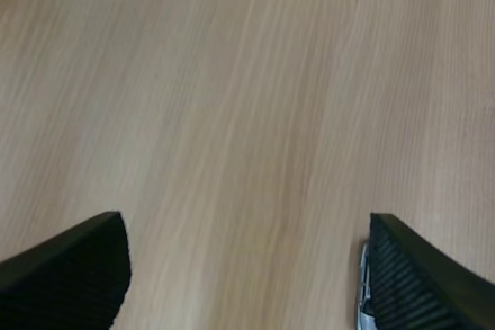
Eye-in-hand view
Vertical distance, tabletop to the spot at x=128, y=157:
0.0 inches.
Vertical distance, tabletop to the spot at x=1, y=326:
10.0 inches.
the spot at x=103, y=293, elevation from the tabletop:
8.6 inches.
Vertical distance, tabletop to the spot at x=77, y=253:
9.2 inches.
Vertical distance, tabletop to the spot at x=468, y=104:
0.0 inches.
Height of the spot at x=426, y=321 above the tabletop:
9.8 inches.
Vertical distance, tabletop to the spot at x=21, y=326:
9.8 inches.
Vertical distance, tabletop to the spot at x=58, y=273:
9.4 inches.
